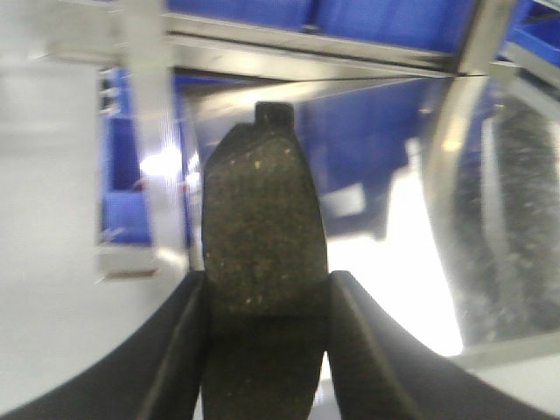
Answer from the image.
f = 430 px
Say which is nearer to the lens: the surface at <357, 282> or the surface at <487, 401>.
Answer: The surface at <487, 401>, it seems.
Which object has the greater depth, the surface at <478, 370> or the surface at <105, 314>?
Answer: The surface at <105, 314>, I'd say.
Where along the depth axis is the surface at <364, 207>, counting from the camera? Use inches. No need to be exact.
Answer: Around 20 in.
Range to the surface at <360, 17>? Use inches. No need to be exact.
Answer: I'd estimate 33 in.
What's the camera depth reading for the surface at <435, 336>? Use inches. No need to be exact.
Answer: 15 in, roughly.
